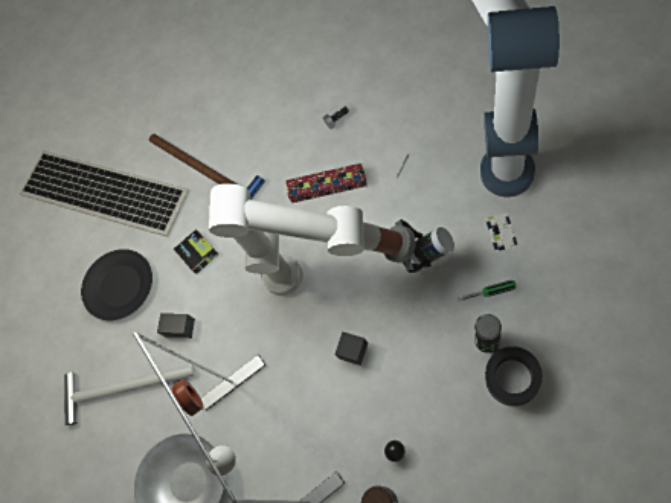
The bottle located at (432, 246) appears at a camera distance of 4.7 ft.
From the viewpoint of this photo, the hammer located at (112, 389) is 5.2 ft away.
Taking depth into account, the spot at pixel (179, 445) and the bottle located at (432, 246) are 2.2 ft apart.
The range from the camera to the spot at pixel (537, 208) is 5.1 ft.
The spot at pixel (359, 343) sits 4.8 ft from the camera.
